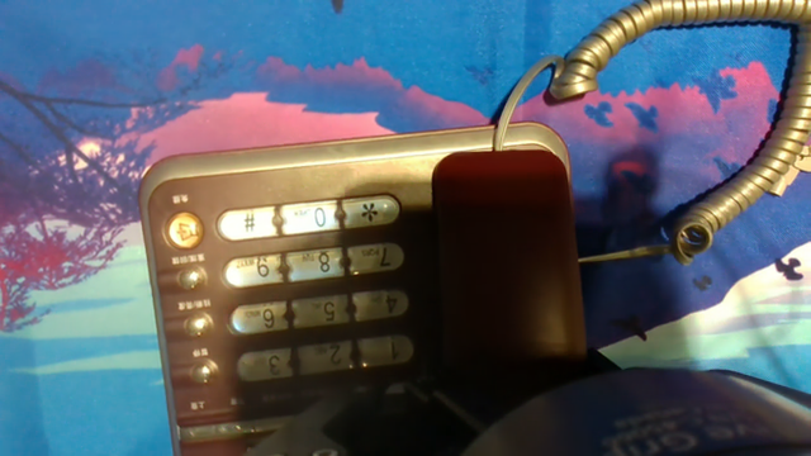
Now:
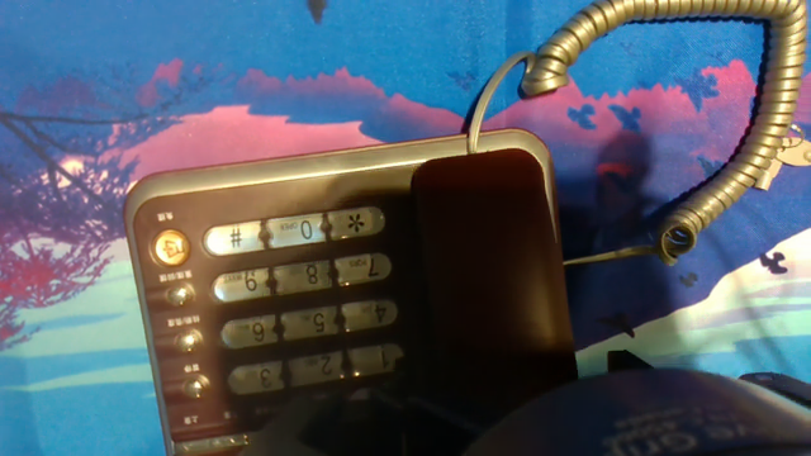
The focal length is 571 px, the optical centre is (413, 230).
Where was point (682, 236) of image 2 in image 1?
[697, 236]
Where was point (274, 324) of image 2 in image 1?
[284, 311]
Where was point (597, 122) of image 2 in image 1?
[614, 119]
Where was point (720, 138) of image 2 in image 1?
[737, 140]
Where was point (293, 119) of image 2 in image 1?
[310, 108]
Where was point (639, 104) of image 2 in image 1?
[656, 103]
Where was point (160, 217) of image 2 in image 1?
[175, 199]
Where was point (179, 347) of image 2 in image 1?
[188, 331]
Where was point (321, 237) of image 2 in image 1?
[334, 225]
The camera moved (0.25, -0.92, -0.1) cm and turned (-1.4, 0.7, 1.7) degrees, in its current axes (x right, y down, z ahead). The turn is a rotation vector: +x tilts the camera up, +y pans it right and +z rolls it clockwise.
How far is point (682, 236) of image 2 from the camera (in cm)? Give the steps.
In image 1: (697, 236)
Lens distortion: small
Corrected for the turn = (697, 236) rotated by (1.4, -0.7, -1.7) degrees = (688, 214)
Disparity in y = 214 - 236 = -22 px
Pixels from centre = 214 - 230 = -16 px
Depth = (focal length * move down - pixels from centre * move ahead) / disparity = (571 * (-0.92) - (-16) * (-0.1)) / (-22) = (-525.32 - 1.6) / (-22) = -526.92 / (-22) = 24.0 cm
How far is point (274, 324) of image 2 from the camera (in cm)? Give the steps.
In image 1: (284, 311)
Lens distortion: small
Corrected for the turn = (284, 311) rotated by (1.4, -0.7, -1.7) degrees = (279, 301)
Disparity in y = 301 - 324 = -23 px
Pixels from centre = 301 - 230 = 71 px
Depth = (focal length * move down - pixels from centre * move ahead) / disparity = (571 * (-0.92) - 71 * (-0.1)) / (-23) = (-525.32 - (-7.1)) / (-23) = -518.22 / (-23) = 22.5 cm
